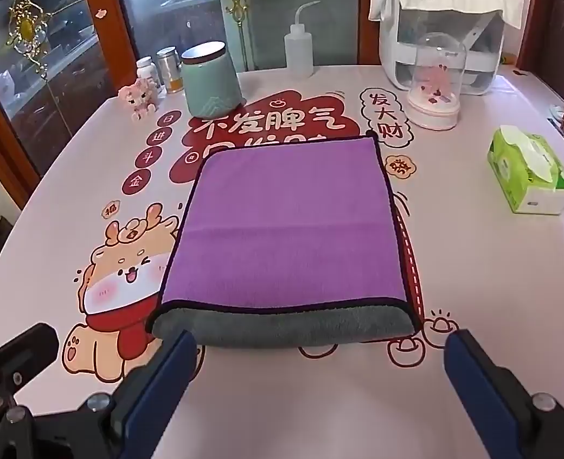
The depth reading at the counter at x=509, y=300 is 32 centimetres.
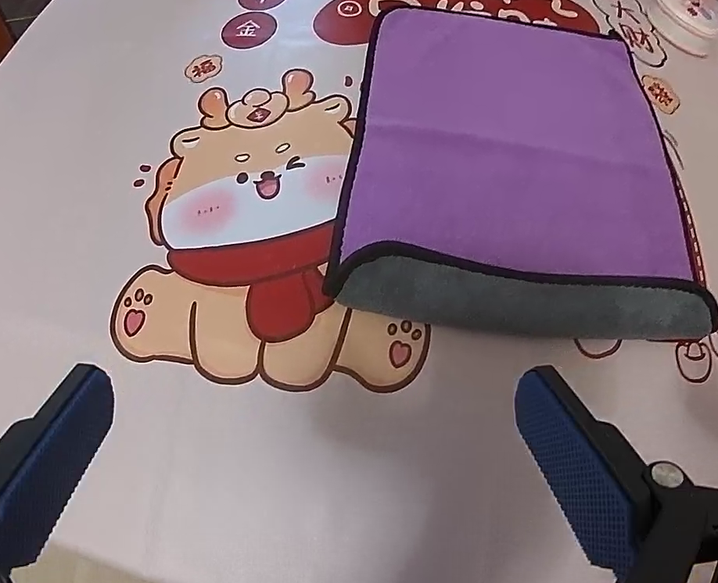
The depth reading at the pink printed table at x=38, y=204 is 33 centimetres.
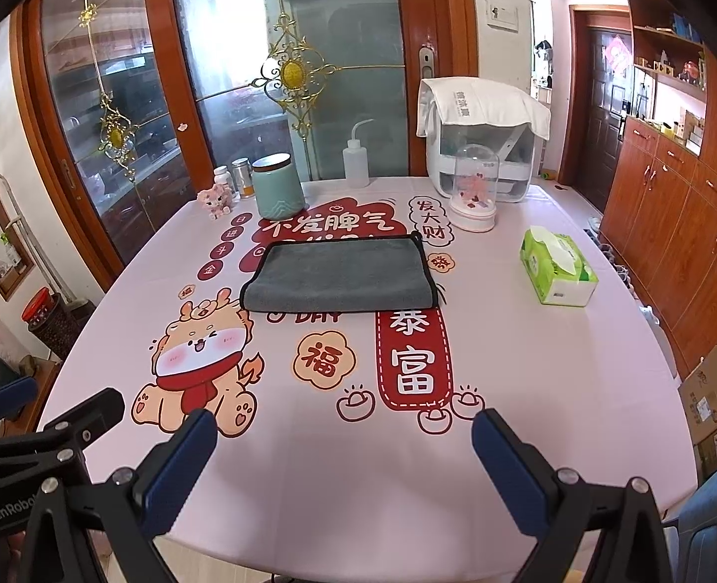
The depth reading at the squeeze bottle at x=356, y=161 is 74 centimetres.
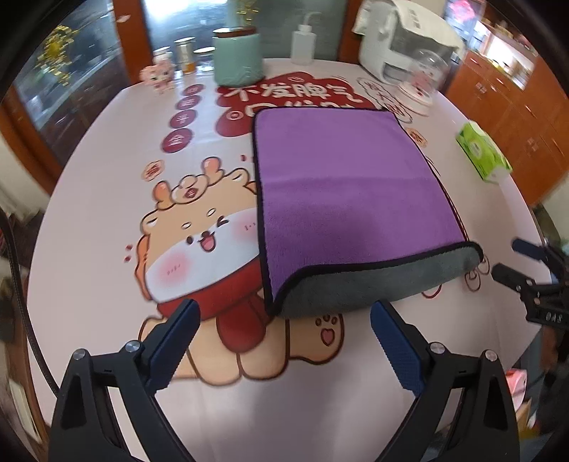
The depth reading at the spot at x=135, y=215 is 23 centimetres.
